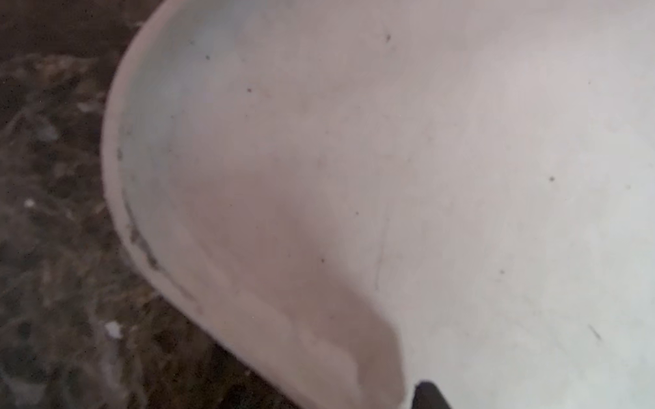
<question>What depth does the camera see pixel <120, 394> at?</question>
<answer>9.5 centimetres</answer>
<question>Is it the case that pixel <572, 406> is closer to the camera than pixel <118, 374>? Write 1 for yes and 0 for no.</question>
<answer>0</answer>
<question>how far away is pixel <572, 406> from pixel <19, 20></question>
<answer>15.1 centimetres</answer>
